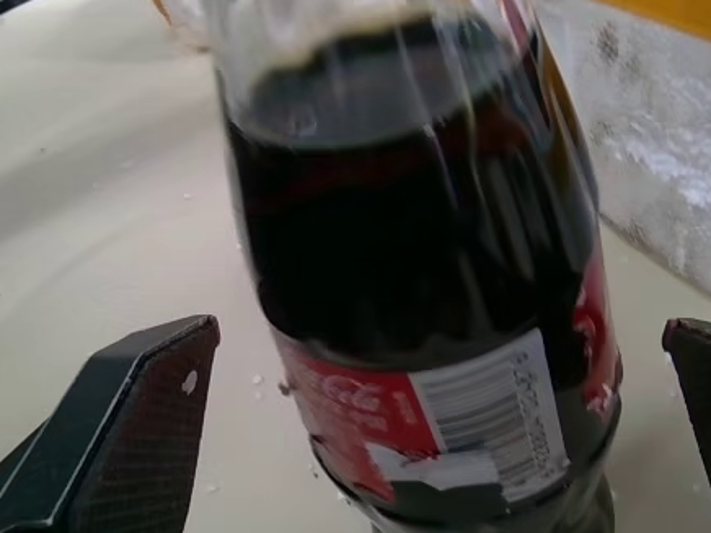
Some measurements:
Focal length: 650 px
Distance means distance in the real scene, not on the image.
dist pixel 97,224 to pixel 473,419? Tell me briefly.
Best guess: 27.9 centimetres.
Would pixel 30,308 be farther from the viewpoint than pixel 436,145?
yes
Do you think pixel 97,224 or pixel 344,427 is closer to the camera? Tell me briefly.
Pixel 344,427 is nearer the lens.
